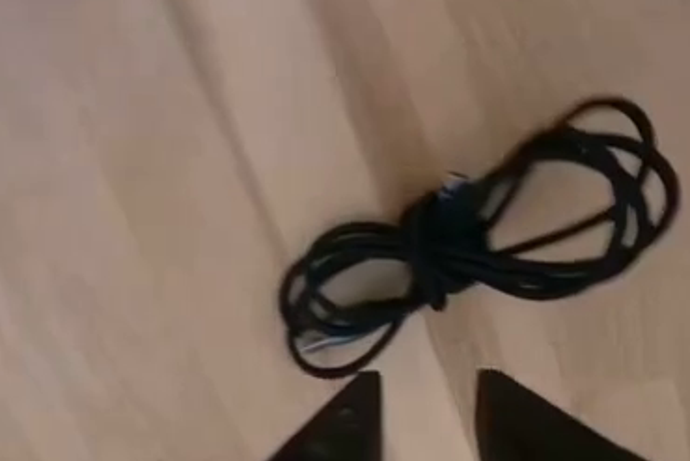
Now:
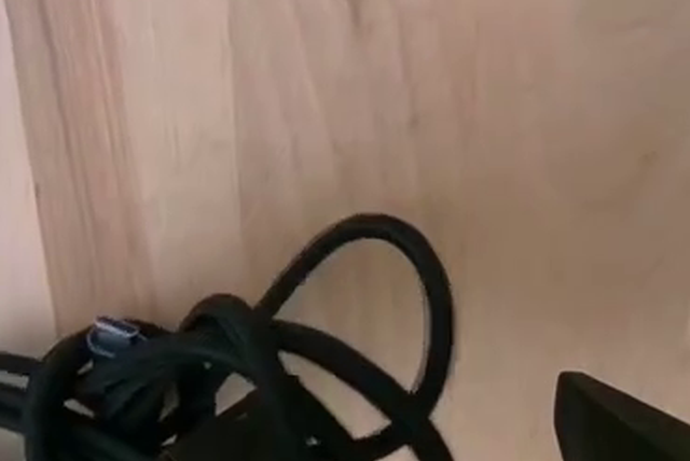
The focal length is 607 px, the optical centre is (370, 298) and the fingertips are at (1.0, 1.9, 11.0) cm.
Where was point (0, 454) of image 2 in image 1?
[386, 281]
